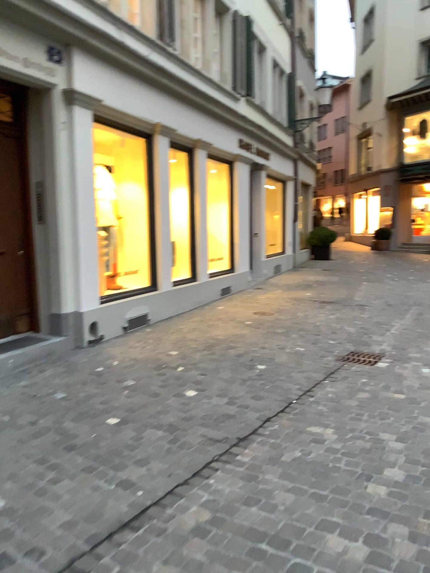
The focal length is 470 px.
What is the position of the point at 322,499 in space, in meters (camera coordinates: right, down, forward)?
(0.54, 1.09, 2.34)

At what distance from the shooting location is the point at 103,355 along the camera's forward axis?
487cm

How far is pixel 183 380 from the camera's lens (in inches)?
164

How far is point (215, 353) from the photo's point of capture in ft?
16.4

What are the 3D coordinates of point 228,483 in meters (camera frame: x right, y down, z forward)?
(0.08, 1.09, 2.53)

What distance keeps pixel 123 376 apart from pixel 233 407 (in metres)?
1.18

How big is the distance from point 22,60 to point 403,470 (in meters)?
4.47

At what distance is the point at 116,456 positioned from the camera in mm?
2826

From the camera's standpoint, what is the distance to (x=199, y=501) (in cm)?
237

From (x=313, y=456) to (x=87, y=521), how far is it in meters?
1.32

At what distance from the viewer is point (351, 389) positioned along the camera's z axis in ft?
12.8

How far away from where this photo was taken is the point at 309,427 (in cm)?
320

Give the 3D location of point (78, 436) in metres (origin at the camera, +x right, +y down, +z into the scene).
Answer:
(-0.88, 1.02, 3.08)

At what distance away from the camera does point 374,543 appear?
1.99m

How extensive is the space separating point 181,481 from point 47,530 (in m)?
0.72

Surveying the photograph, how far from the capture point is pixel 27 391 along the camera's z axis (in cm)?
386
